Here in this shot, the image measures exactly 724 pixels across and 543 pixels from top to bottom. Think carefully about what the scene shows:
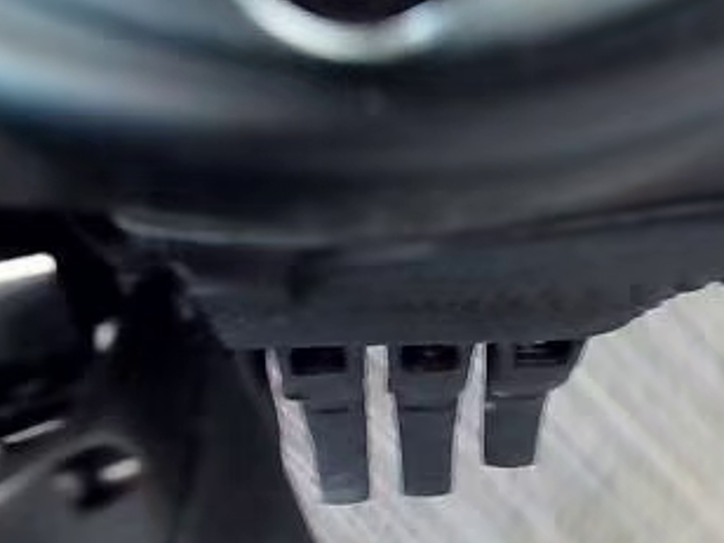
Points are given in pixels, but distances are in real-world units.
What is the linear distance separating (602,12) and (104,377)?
0.152ft

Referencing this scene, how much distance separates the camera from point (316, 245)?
66 millimetres

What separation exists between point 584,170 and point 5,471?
0.165 ft

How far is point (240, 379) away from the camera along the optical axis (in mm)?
73

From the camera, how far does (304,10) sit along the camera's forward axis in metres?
0.054

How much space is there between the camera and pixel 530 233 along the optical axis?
0.215 ft

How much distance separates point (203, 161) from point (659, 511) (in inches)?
22.67

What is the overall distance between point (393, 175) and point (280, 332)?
0.124 feet

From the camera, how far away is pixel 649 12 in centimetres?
5.3

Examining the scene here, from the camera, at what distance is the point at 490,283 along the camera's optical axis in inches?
3.02

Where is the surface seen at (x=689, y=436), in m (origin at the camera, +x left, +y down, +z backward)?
(-0.266, 0.132, -0.548)

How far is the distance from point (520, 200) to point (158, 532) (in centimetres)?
4.1

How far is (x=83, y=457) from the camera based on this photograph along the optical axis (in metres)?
0.054

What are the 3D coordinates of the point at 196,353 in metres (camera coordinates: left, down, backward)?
(0.016, 0.008, -0.068)

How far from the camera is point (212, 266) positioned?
2.82 inches

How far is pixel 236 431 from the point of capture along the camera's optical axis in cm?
7.0

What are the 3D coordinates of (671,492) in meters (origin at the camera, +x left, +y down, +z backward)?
(-0.249, 0.176, -0.537)
